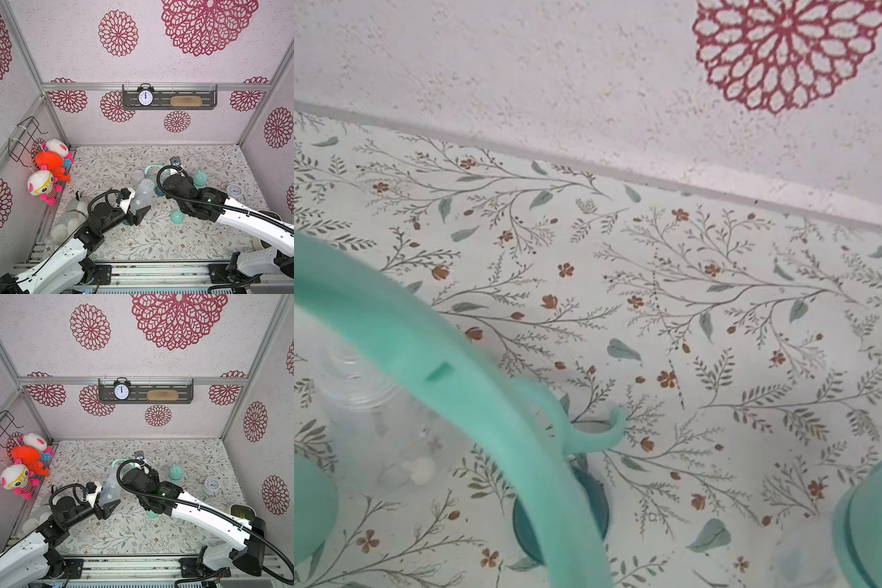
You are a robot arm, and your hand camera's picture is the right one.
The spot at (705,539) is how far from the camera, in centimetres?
38.7 centimetres
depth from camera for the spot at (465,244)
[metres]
0.543 metres
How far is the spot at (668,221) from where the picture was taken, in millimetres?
585 millimetres
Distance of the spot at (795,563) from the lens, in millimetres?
356 millimetres
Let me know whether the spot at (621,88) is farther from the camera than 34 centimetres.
yes
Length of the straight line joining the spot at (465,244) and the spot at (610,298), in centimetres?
15.4 centimetres
